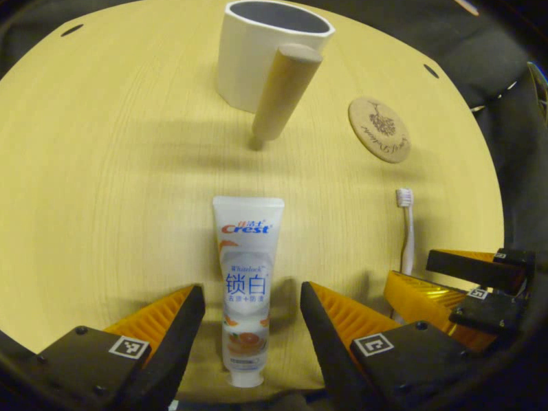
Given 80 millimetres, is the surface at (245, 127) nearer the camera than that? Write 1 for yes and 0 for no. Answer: 0
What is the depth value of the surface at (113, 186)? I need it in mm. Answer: 130 millimetres
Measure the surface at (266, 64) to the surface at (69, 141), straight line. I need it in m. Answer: 0.182 metres
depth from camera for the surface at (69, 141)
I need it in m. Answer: 0.123 metres
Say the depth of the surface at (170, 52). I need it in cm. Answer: 16.2 centimetres
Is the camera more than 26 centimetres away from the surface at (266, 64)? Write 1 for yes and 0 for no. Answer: 0
